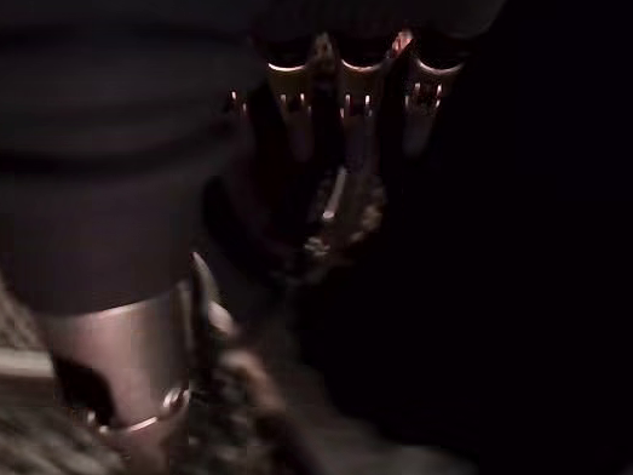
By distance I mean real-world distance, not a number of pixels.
how far point (197, 190) from point (30, 11)
Straight line: 3.1 centimetres.
Which of point (30, 11) and point (191, 184) is the camera farther from?
Point (191, 184), it's more distant.
So how far away from us is point (111, 413) in this picture?
It's 7.9 centimetres away.
does point (197, 190) sit closer to the lens than point (157, 441) does
Yes or no?
Yes.
depth of point (80, 35)
That's 4.2 centimetres.
